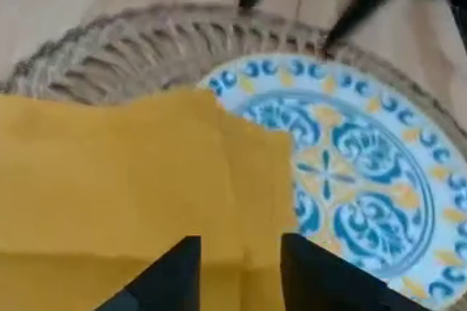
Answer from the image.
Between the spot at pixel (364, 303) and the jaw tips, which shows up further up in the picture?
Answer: The jaw tips are further up in the picture.
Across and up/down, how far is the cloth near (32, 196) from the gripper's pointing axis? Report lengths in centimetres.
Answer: Shift 10.8 cm left and 3.3 cm down.
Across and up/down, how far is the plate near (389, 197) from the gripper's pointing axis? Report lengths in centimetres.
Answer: Move the gripper 10.9 cm right and 4.8 cm down.
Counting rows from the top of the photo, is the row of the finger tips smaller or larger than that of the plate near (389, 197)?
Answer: The row number is larger for the finger tips.
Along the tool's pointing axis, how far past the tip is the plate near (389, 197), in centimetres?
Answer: Around 16.0 cm forward.
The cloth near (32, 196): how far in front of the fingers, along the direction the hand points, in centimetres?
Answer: 12.4 cm more.
